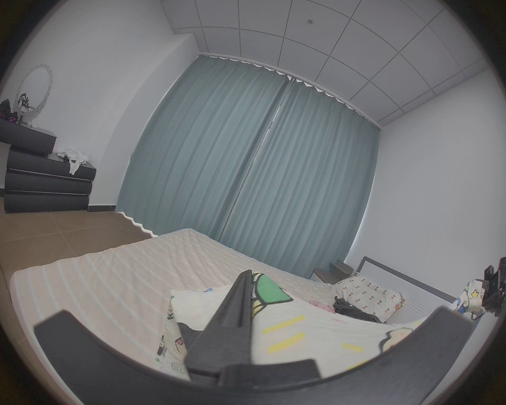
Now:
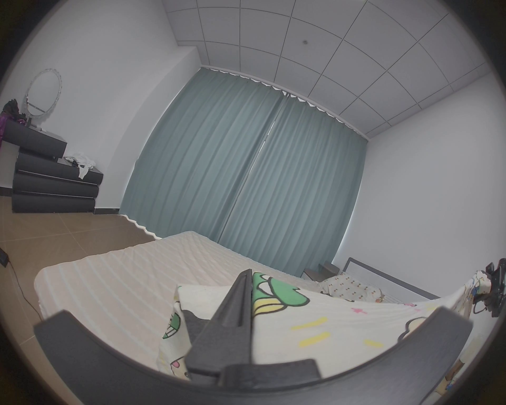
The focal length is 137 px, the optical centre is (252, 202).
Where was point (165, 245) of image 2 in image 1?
[153, 246]
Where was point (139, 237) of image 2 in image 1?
[135, 236]
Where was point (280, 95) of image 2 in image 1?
[284, 80]
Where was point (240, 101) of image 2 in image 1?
[241, 86]
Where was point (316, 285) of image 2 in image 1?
[329, 288]
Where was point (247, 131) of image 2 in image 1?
[250, 117]
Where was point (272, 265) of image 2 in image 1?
[279, 266]
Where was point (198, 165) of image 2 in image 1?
[196, 156]
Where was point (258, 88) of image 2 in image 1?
[261, 73]
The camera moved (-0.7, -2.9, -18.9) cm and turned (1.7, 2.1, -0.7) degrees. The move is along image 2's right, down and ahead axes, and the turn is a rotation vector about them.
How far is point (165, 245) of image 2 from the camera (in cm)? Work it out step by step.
Same point in image 1: (153, 246)
Lens distortion: too large to triangulate
Depth ≈ 89.9 cm
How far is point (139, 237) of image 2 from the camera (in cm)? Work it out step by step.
Same point in image 1: (135, 236)
Lens distortion: too large to triangulate
Depth ≈ 149.4 cm
